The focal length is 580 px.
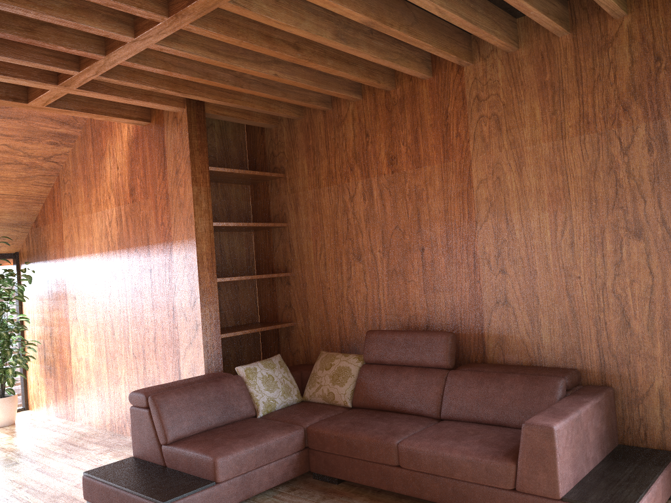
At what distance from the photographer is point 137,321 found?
14.1ft

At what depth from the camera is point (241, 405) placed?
137 inches

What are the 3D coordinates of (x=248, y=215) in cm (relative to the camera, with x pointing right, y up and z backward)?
(-78, 32, -469)

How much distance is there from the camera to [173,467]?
3.03m

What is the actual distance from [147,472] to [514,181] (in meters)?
2.51

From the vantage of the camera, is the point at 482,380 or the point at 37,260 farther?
the point at 37,260

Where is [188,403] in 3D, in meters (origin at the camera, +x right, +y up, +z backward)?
(-0.88, -0.83, -3.25)

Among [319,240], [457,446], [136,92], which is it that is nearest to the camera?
[457,446]

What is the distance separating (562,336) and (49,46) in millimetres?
2918

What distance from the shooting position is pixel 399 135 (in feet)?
12.3

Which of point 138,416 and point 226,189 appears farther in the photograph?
point 226,189

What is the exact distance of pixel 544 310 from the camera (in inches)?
124

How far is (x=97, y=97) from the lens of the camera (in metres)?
3.48

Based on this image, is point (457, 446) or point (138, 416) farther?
point (138, 416)

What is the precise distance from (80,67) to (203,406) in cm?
195

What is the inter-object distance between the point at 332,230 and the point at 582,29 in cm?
200

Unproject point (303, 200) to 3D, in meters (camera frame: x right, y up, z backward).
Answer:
(-0.31, 0.41, -4.32)

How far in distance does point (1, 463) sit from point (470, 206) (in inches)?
142

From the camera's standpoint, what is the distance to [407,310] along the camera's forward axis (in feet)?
12.3

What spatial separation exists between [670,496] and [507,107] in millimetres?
2099

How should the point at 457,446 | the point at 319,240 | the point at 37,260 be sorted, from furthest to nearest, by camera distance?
the point at 37,260 → the point at 319,240 → the point at 457,446

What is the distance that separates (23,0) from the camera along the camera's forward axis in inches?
91.2

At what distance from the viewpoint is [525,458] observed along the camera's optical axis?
2414 millimetres
